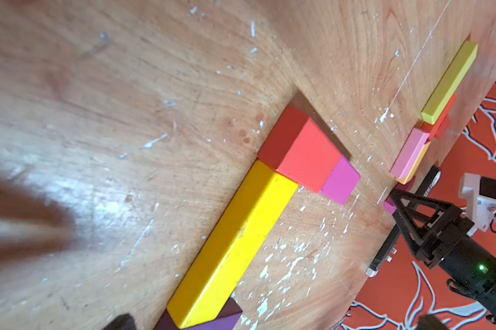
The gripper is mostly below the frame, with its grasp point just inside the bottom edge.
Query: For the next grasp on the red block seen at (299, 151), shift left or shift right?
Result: Right.
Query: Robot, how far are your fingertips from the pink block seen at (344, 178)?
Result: Distance is 133 mm.
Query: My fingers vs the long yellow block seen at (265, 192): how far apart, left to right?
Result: About 4 mm left, I think.
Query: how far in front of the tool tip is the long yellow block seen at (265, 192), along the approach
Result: Estimated 60 mm.
